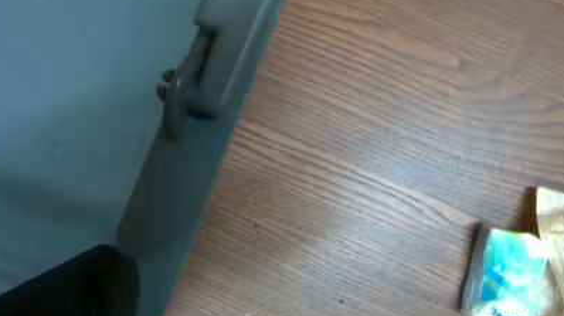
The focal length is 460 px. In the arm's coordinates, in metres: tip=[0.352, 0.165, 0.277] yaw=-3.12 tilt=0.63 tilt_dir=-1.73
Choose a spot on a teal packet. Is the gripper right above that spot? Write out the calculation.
Teal packet: pixel (503, 288)
Spot straight below the gripper: (303, 208)
Offset right in the image: about 0.153 m
Offset up in the image: about -0.058 m
Image right, in the arm's axes = (cos(yaw), sin(yaw)) = (cos(-3.12), sin(-3.12)) = (-1.000, -0.022)
Image up, in the arm's axes = (-sin(yaw), cos(yaw)) = (0.022, -1.000)
Move = offset right * image right + offset up * image up = 0.153 * (-1.000, -0.022) + (-0.058) * (0.022, -1.000) = (-0.154, 0.055) m
New position = tip + move = (0.352, 0.165) + (-0.154, 0.055) = (0.198, 0.220) m
Length of the move = sqrt((-0.154)^2 + 0.055^2) = 0.164 m
Lined up (within 0.02 m)? 0.164 >= 0.02, so no
